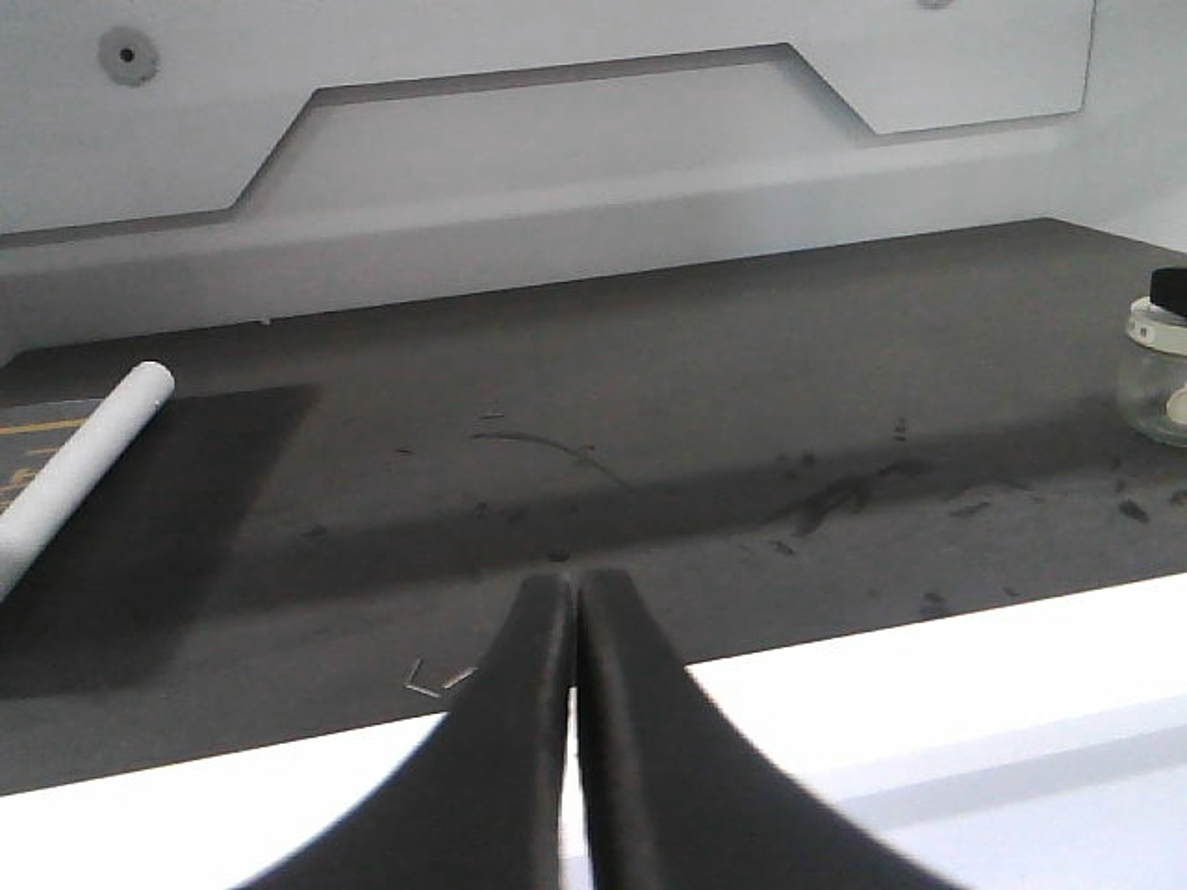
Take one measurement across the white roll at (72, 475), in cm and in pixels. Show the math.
Physical span ~ 3.1 cm
Endpoints: (52, 458), (90, 490)
Span in pixels = sqrt((90 - 52)**2 + (490 - 458)**2) = 50 px
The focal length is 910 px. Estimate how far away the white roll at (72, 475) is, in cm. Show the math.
Depth = focal length * physical span / span in pixels = 910 * 3.1 / 50 = 56.4 cm
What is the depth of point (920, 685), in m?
0.37
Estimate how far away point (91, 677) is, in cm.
43.8
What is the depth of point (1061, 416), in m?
0.62
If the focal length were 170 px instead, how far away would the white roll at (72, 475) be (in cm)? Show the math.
Depth = focal length * physical span / span in pixels = 170 * 3.1 / 50 = 10.5 cm
